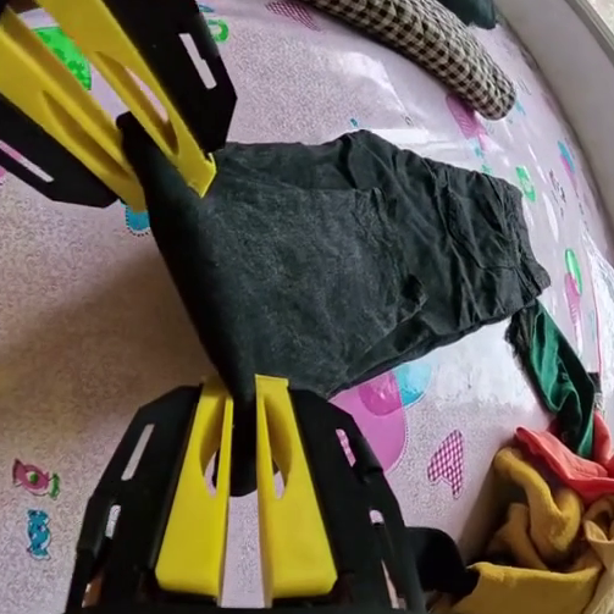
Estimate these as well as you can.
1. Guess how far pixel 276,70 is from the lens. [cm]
About 39.5 centimeters
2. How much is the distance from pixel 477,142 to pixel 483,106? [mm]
About 83 millimeters
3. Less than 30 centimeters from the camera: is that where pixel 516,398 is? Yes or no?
No
